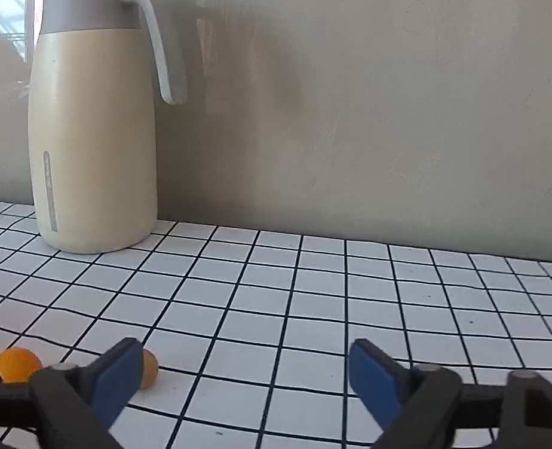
* **depth offset pixel (58, 341) relative to pixel (233, 446):** 6.7 cm
* **distance from camera to pixel (121, 269):** 39.7 cm
* **camera range gap pixel (212, 249) over pixel (13, 280):** 9.0 cm
* **distance camera to pixel (392, 436):** 6.6 cm
* **measured distance pixel (233, 446) to pixel (121, 269):** 22.6 cm
* **distance from camera to pixel (46, 216):** 40.2 cm
